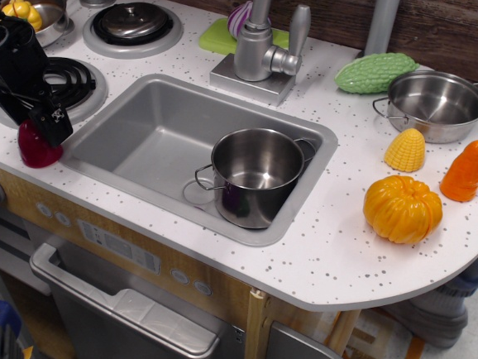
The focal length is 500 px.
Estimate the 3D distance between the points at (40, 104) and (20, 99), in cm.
3.8
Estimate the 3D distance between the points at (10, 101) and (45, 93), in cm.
8.2
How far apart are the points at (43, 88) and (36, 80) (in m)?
0.01
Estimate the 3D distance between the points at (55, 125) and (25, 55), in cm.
6.9
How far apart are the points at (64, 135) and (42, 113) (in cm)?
4.4
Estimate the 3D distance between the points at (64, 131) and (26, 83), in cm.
5.8
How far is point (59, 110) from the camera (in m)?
0.45
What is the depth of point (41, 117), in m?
0.45
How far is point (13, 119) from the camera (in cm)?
50.9
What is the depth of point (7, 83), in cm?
44.2
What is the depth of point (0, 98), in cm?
48.9
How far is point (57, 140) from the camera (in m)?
0.49
